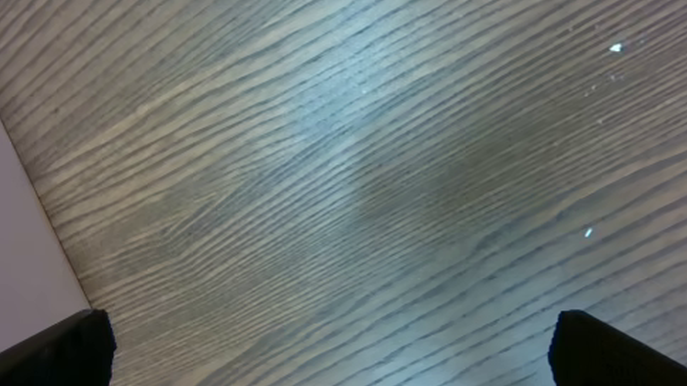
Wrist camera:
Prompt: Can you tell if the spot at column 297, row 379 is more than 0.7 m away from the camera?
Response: nope

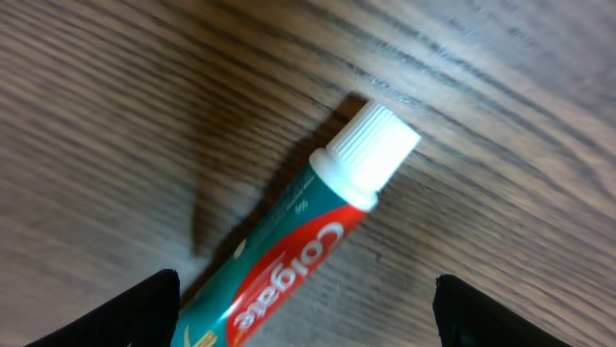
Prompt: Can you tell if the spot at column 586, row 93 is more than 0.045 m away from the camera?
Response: yep

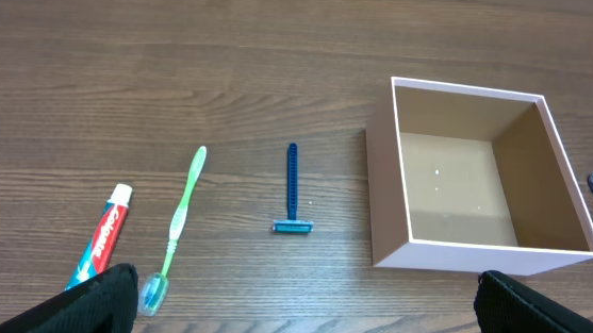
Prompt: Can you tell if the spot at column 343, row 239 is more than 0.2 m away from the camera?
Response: yep

